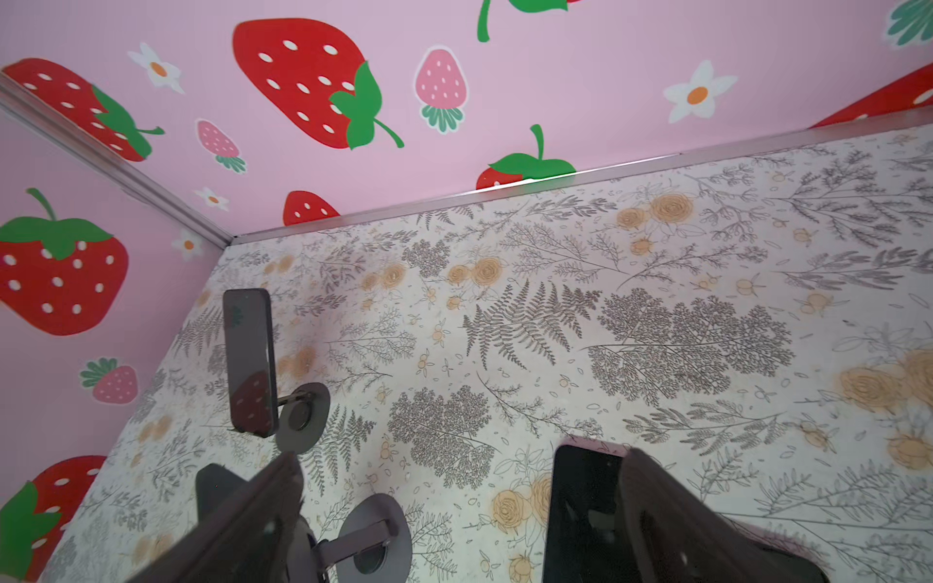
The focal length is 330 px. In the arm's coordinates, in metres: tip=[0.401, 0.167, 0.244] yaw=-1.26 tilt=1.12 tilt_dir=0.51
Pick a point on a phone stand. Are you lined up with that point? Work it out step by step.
Phone stand: pixel (306, 405)
Going straight down, the gripper lands at: (566, 514)
Gap right in the image ~ -0.311 m
Gap up in the image ~ 0.114 m
Image right, in the arm's axes = (cos(yaw), sin(yaw)) = (cos(-1.26), sin(-1.26)) = (0.306, -0.952)
Image up, in the arm's axes = (-sin(yaw), cos(yaw)) = (0.952, 0.306)
Move = gap right * image right + gap up * image up = -0.311 * (0.306, -0.952) + 0.114 * (0.952, 0.306) = (0.013, 0.331) m
Target = tip + move = (0.401, 0.167) + (0.013, 0.331) = (0.414, 0.498) m
Length of the move = sqrt(0.013**2 + 0.331**2) = 0.331 m
Lined up (within 0.02 m)? 0.331 >= 0.02, so no
